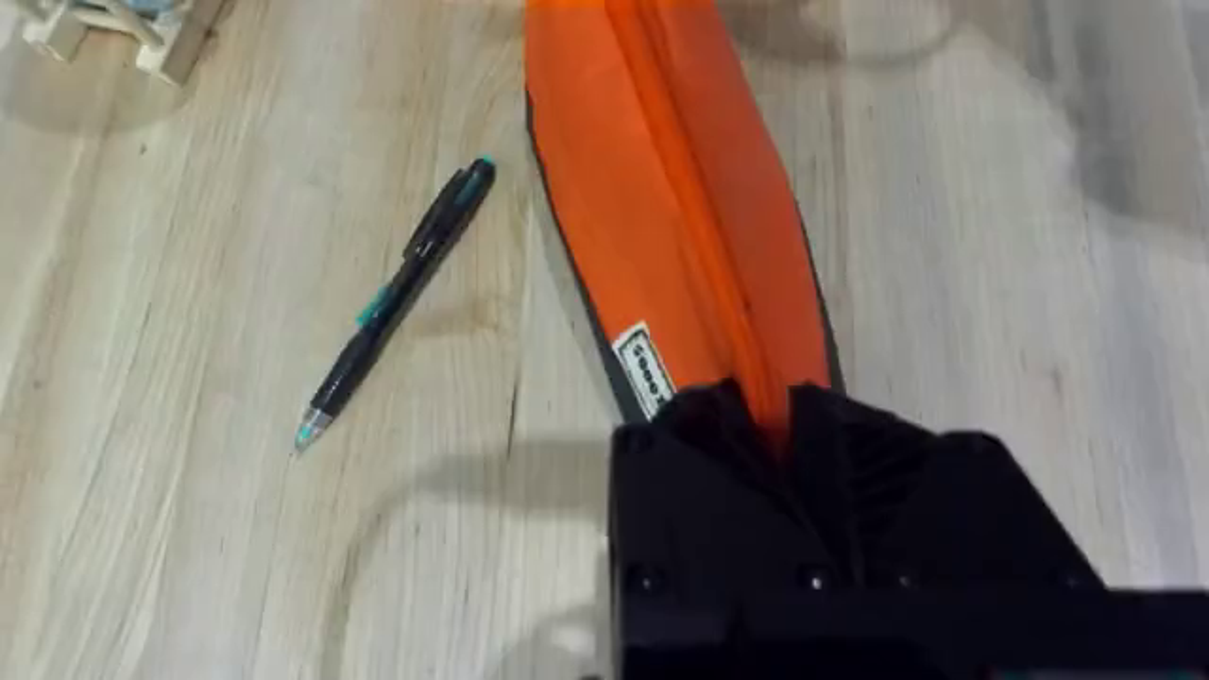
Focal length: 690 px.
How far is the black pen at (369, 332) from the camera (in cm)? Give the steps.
Actual size ≈ 14.6 cm
Edge pixels: (295, 444), (487, 158)
Size in pixels = √((487 − 295)² + (444 − 158)²) = 344 px
Distance = focal length × actual size / size in pixels = 690 × 14.6 / 344 = 29.3 cm
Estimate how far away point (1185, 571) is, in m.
0.242
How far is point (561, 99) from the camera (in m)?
0.232
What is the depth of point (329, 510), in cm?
27.6
